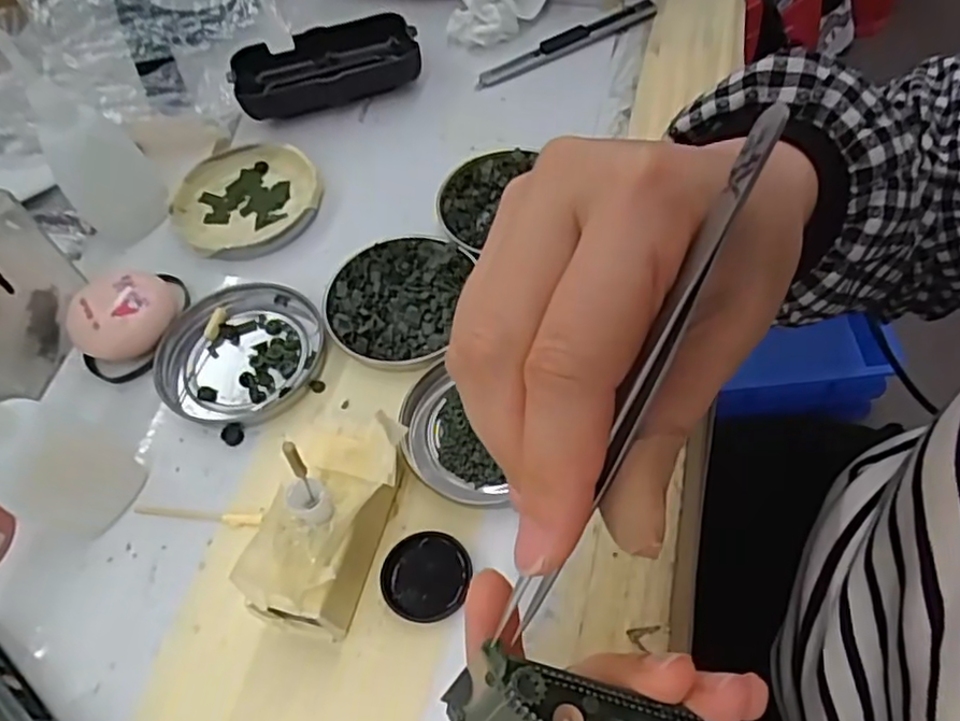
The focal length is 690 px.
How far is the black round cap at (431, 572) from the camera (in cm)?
27.8
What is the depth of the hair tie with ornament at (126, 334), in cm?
33.7
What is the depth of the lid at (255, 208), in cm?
38.7
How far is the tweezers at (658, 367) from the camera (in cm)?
14.8
